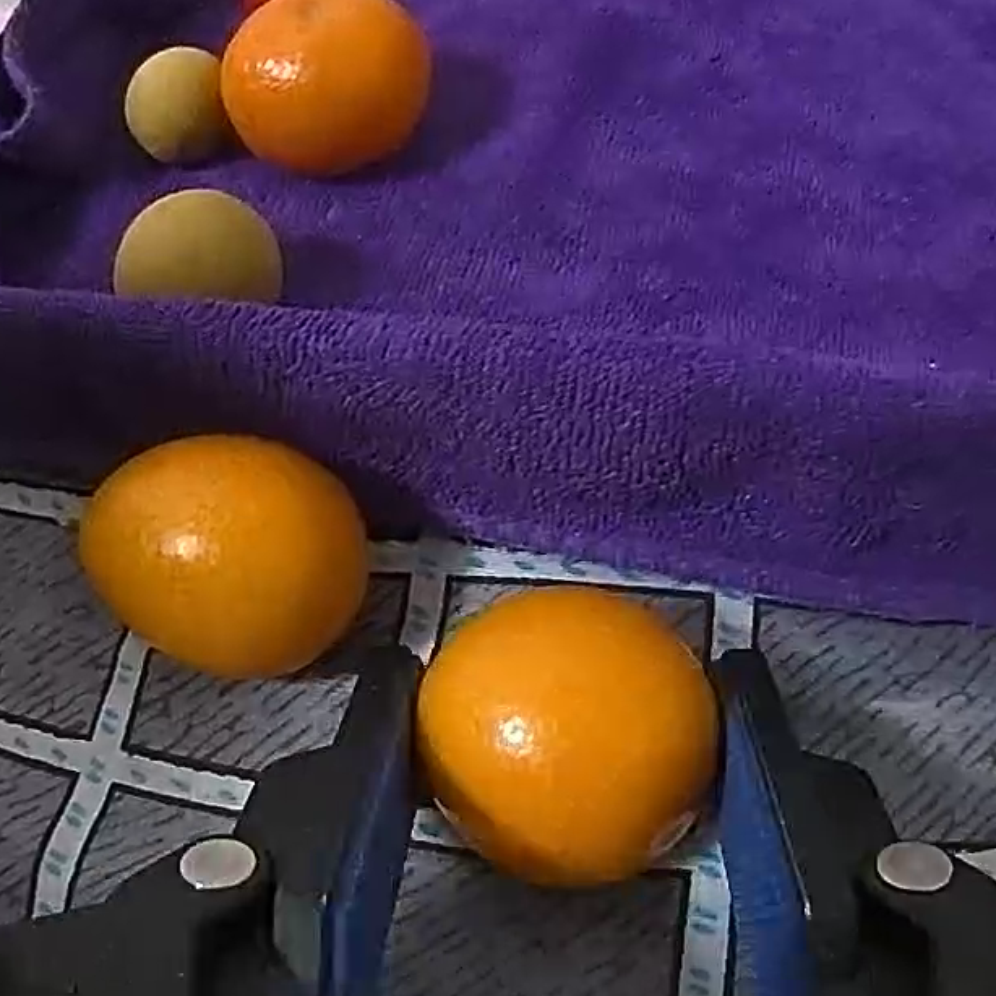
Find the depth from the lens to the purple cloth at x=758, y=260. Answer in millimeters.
168
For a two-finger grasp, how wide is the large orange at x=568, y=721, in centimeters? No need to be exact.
3
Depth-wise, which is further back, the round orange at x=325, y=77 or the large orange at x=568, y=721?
round orange
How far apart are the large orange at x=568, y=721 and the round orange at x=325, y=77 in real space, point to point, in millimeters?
126
